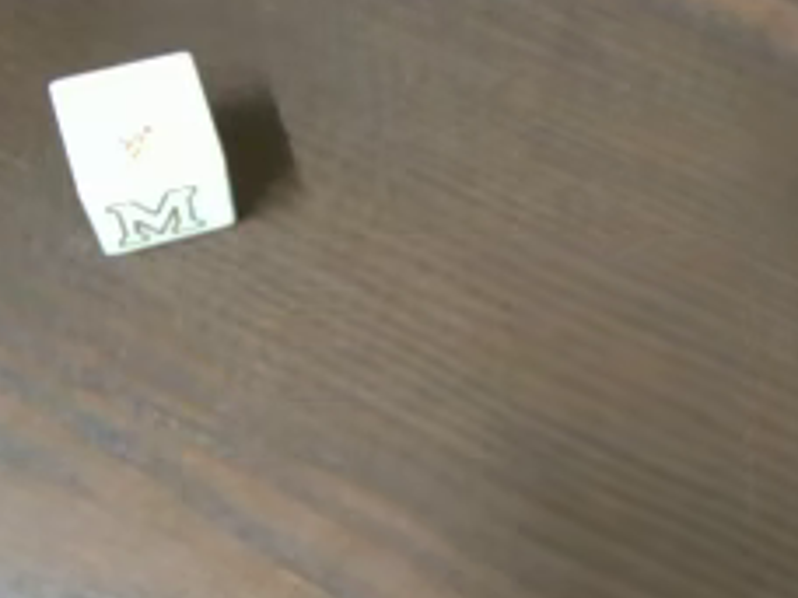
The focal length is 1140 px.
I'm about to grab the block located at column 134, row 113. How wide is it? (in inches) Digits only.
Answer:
1.2
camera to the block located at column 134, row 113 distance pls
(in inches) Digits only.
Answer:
9.4
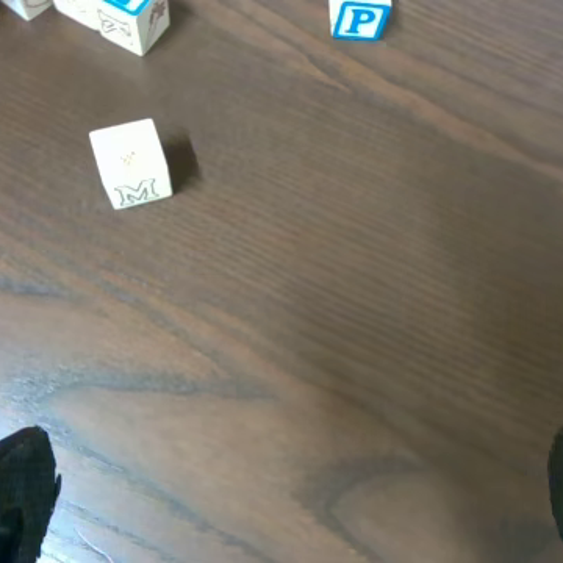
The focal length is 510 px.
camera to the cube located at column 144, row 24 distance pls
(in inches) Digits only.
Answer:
10.6
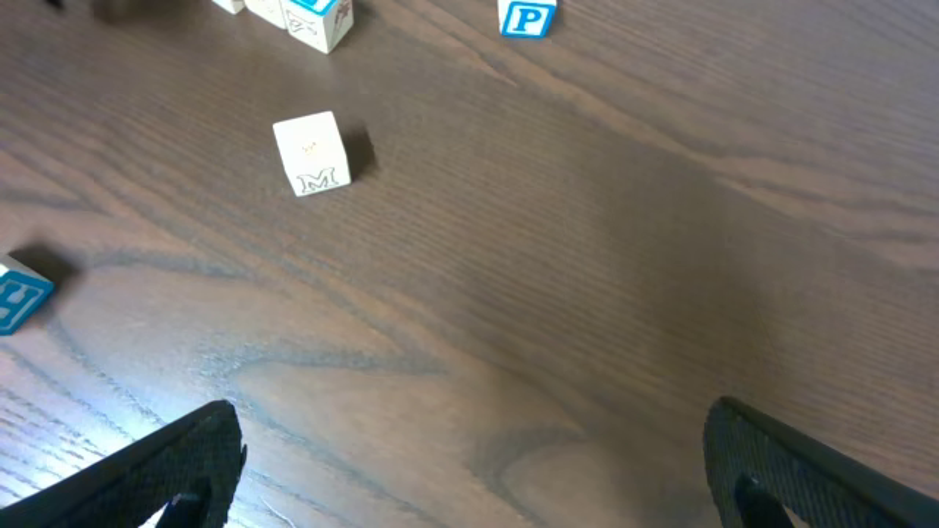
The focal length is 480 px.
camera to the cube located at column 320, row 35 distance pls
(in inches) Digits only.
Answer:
10.8
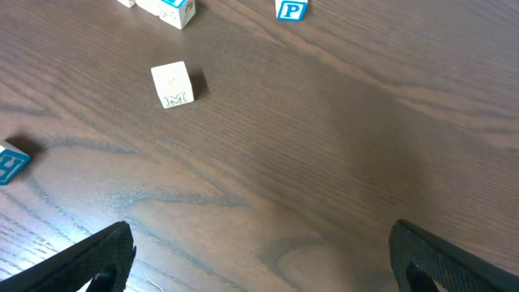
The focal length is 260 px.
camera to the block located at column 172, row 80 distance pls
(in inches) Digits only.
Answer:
9.4
